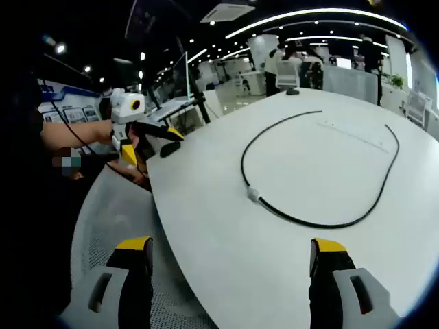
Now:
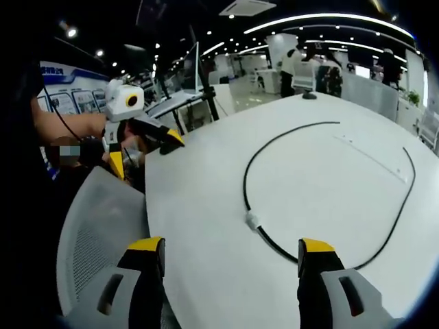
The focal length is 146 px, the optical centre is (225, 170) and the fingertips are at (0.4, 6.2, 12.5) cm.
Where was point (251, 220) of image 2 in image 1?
[252, 194]
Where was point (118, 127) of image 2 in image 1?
[125, 128]
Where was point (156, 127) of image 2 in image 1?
[157, 126]
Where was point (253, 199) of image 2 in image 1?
[251, 179]
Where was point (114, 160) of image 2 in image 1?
[127, 150]
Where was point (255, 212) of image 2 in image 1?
[254, 187]
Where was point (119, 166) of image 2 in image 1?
[132, 155]
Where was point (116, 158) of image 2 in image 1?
[129, 149]
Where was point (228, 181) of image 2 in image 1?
[227, 169]
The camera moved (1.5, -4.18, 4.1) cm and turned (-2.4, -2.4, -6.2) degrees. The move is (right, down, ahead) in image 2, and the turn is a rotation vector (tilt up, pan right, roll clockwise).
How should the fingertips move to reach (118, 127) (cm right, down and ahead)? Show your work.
Same point in image 1: (125, 128)
Lens distortion: too large to triangulate
Depth ≈ 20.9 cm
Right of the camera ≈ -20.2 cm
Down from the camera ≈ -8.0 cm
Offset = (right, down, depth) - fingertips = (-20.2, -8.0, 20.9) - (0.4, 6.2, 12.5) = (-20.6, -14.2, 8.4) cm
Between the fingers? no
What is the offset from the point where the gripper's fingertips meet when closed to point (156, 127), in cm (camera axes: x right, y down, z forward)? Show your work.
Same point in image 1: (157, 126)
Lens distortion: noticeable, but triangulation still works here
Corrected for the turn = (157, 126) rotated by (2.4, 2.4, 6.2) degrees = (169, 113)
Shift in y = 113 - 127 = -14 px
Pixels from centre = 113 - 170 = -57 px
Depth = (focal length × move down - pixels from centre × move ahead) / shift = (146 × (-4.18) - (-57) × 4.1) / (-14) = (-610.28 - (-233.7)) / (-14) = -376.58 / (-14) = 26.9 cm
Right of the camera ≈ -14.6 cm
Down from the camera ≈ -9.0 cm
Offset = (right, down, depth) - fingertips = (-14.6, -9.0, 26.9) - (0.4, 6.2, 12.5) = (-15.0, -15.2, 14.4) cm
Between the fingers? no
